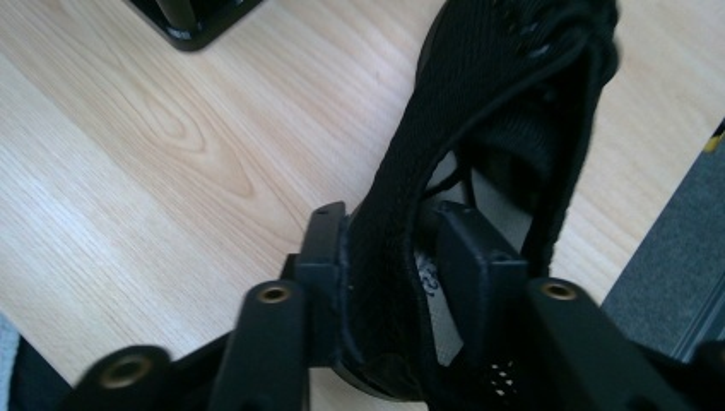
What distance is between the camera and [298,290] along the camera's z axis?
0.071 meters

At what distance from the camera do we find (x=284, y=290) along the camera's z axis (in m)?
0.071

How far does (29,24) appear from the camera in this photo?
20.7cm

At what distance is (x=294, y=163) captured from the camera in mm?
204

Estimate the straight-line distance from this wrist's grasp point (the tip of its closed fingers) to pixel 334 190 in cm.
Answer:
9.4

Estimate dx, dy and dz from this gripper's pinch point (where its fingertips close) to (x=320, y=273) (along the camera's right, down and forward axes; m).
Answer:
(-0.017, 0.007, -0.036)

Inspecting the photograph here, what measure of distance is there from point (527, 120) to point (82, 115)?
21.9 cm

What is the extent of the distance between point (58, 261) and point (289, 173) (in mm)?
119

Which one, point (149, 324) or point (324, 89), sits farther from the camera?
point (324, 89)

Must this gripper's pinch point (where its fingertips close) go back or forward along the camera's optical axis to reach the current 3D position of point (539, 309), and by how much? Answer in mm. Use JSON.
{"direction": "back", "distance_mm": 48}

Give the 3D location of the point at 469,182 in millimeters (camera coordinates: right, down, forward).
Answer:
(39, -8, 137)

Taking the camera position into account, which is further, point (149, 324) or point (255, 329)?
point (149, 324)

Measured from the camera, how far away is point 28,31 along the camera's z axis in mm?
206

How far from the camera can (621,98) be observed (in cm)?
23.7

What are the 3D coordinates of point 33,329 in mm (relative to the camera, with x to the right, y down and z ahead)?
(-153, 58, 172)

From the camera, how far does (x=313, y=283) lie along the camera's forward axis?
0.076 metres

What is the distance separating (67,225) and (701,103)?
0.382 meters

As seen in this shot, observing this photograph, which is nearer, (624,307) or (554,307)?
(554,307)

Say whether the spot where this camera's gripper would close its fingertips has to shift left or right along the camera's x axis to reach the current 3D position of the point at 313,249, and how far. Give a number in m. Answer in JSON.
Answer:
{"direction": "left", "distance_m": 0.019}

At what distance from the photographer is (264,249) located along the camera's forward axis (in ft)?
0.628

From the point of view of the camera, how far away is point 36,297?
17.5 cm

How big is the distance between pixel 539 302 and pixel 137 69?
23.1cm

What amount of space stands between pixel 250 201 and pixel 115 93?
9.7 centimetres

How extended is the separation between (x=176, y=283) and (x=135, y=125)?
0.291 feet

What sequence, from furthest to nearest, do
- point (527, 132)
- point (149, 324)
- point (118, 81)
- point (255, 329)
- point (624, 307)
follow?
point (624, 307) → point (118, 81) → point (149, 324) → point (527, 132) → point (255, 329)

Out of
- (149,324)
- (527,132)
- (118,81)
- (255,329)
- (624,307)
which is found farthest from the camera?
(624,307)

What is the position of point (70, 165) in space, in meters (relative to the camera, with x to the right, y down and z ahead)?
(-0.151, -0.021, 0.191)
